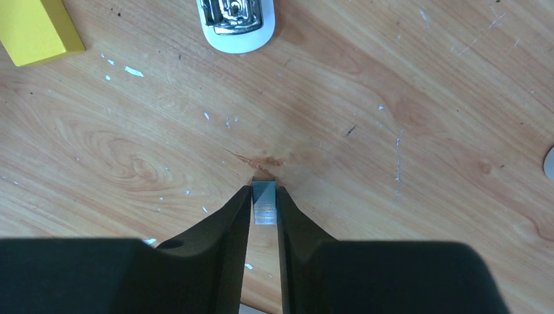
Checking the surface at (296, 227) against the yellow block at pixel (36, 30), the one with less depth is the surface at (296, 227).
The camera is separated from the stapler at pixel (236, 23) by 4 inches.
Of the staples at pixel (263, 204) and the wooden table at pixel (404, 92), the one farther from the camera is the staples.
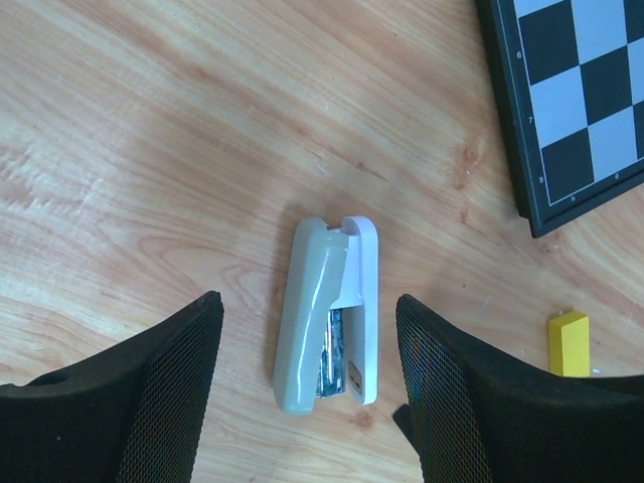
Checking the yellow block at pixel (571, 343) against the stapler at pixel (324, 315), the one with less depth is the stapler.
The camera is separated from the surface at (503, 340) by 12 inches.
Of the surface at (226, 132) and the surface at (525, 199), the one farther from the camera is the surface at (525, 199).
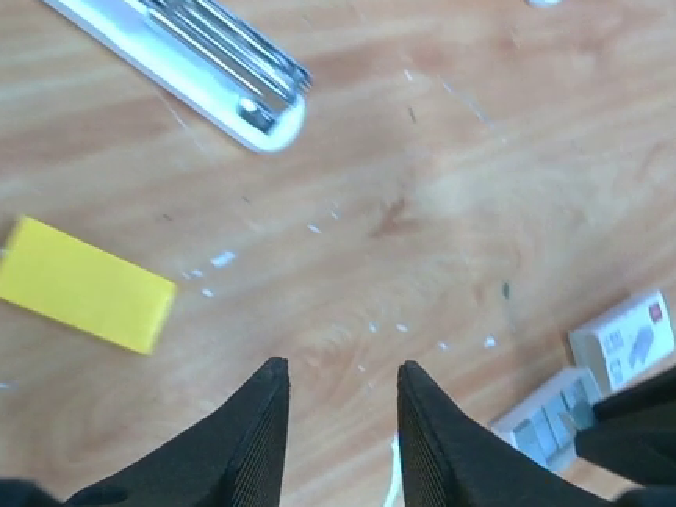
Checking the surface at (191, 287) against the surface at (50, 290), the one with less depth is the surface at (50, 290).
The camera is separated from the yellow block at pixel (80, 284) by 8 inches.
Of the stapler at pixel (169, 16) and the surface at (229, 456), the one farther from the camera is the stapler at pixel (169, 16).
